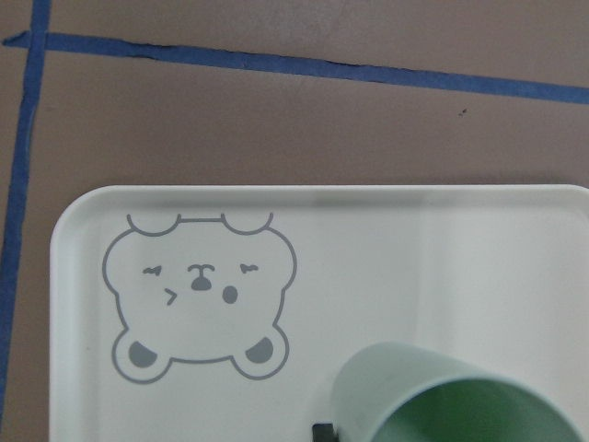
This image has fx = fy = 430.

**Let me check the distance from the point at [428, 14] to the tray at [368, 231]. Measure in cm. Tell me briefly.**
Just about 13.2 cm.

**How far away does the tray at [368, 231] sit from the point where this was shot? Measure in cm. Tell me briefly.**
Its depth is about 23.8 cm.

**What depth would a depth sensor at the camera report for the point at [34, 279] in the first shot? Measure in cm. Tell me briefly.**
Approximately 22.4 cm.

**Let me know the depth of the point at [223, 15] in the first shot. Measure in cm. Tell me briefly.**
Depth: 23.8 cm.

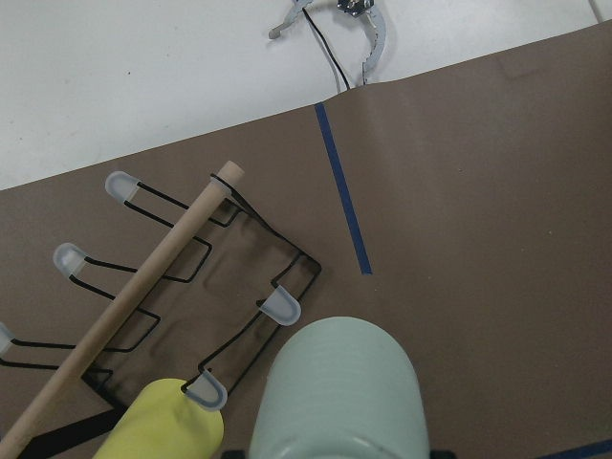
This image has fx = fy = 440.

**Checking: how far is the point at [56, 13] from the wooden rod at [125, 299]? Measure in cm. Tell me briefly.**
Estimated: 60.5 cm.

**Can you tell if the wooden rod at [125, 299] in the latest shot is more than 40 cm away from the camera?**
no

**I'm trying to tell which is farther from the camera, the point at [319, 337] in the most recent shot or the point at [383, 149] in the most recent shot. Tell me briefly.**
the point at [383, 149] in the most recent shot

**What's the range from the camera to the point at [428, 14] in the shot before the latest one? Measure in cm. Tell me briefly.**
I'd estimate 24.8 cm.

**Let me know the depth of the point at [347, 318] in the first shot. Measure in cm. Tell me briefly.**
About 23.5 cm.

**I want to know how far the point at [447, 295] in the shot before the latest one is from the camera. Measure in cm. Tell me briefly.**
That's 24.0 cm.

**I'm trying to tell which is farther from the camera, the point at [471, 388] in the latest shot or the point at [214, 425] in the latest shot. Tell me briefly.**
Probably the point at [471, 388] in the latest shot.

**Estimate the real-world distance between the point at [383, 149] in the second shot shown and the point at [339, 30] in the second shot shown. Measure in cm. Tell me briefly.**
My estimate is 23.9 cm.

